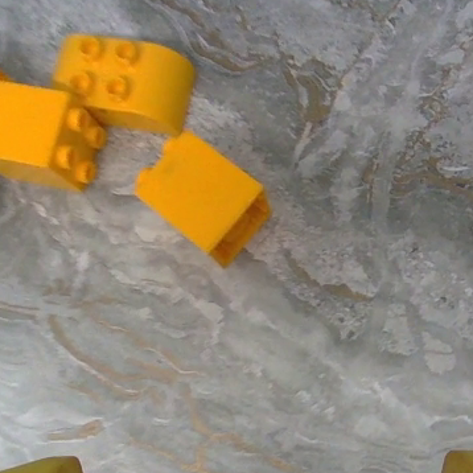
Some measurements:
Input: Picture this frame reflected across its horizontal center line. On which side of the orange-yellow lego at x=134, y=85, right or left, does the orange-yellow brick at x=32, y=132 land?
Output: left
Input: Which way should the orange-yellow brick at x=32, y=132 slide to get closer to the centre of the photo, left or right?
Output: right
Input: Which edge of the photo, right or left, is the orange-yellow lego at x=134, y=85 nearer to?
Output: left
